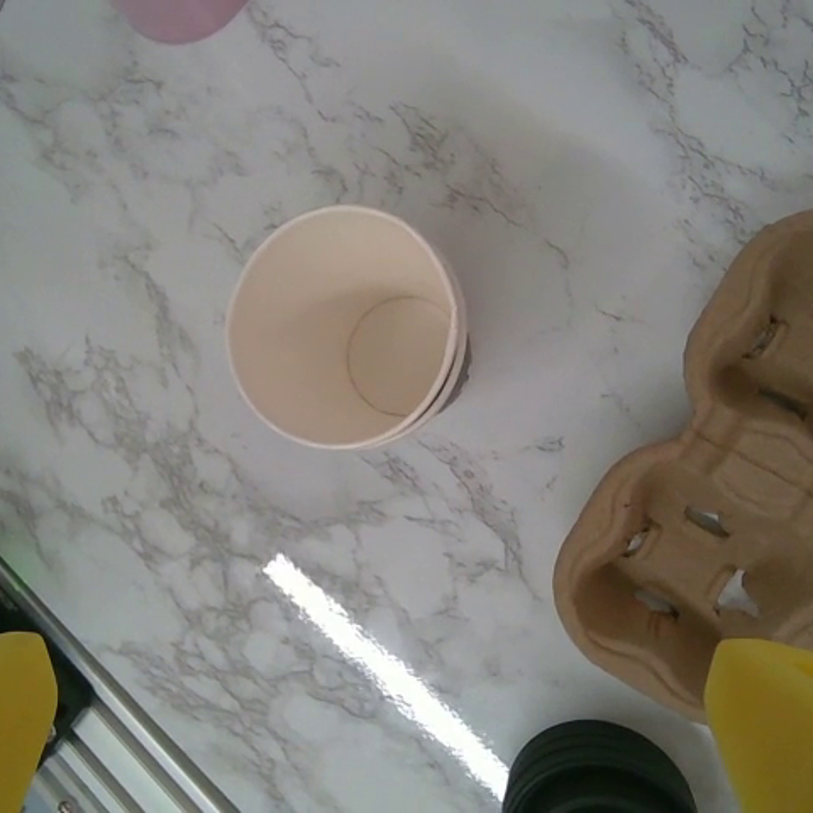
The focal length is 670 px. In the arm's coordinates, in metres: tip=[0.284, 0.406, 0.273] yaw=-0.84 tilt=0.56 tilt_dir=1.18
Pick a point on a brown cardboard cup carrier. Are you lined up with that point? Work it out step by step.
Brown cardboard cup carrier: at (757, 508)
Spot straight below the gripper: (514, 519)
Gap right in the picture ≈ 0.101 m
Gap up in the picture ≈ 0.010 m
Picture right, in the arm's axes = (cos(yaw), sin(yaw)) = (cos(-0.84), sin(-0.84)) = (0.667, -0.745)
Picture up, in the arm's axes = (-sin(yaw), cos(yaw)) = (0.745, 0.667)
Move = gap right × picture right + gap up × picture up = 0.101 × (0.667, -0.745) + 0.010 × (0.745, 0.667) = (0.075, -0.069) m
Goal = tip + move = (0.284, 0.406) + (0.075, -0.069) = (0.359, 0.337) m
Distance to move = √(0.075² + (-0.069)²) = 0.102 m
Lined up (within 0.02 m)? 0.102 ≥ 0.02, so no
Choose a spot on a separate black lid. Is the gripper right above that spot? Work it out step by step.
Separate black lid: at (600, 771)
Spot straight below the gripper: (514, 519)
Gap right in the picture ≈ 0.039 m
Gap up in the picture ≈ -0.105 m
Picture right, in the arm's axes = (cos(yaw), sin(yaw)) = (cos(-0.84), sin(-0.84)) = (0.667, -0.745)
Picture up, in the arm's axes = (-sin(yaw), cos(yaw)) = (0.745, 0.667)
Move = gap right × picture right + gap up × picture up = 0.039 × (0.667, -0.745) + (-0.105) × (0.745, 0.667) = (-0.052, -0.099) m
Goal = tip + move = (0.284, 0.406) + (-0.052, -0.099) = (0.232, 0.307) m
Distance to move = √((-0.052)² + (-0.099)²) = 0.112 m
Lined up (within 0.02 m)? 0.112 ≥ 0.02, so no
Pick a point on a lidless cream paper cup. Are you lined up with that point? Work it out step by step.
Lidless cream paper cup: at (342, 326)
Spot straight below the gripper: (514, 519)
Gap right in the picture ≈ -0.081 m
Gap up in the picture ≈ 0.097 m
Picture right, in the arm's axes = (cos(yaw), sin(yaw)) = (cos(-0.84), sin(-0.84)) = (0.667, -0.745)
Picture up, in the arm's axes = (-sin(yaw), cos(yaw)) = (0.745, 0.667)
Move = gap right × picture right + gap up × picture up = -0.081 × (0.667, -0.745) + 0.097 × (0.745, 0.667) = (0.018, 0.125) m
Goal = tip + move = (0.284, 0.406) + (0.018, 0.125) = (0.302, 0.531) m
Distance to move = √(0.018² + 0.125²) = 0.126 m
Lined up (within 0.02 m)? 0.126 ≥ 0.02, so no
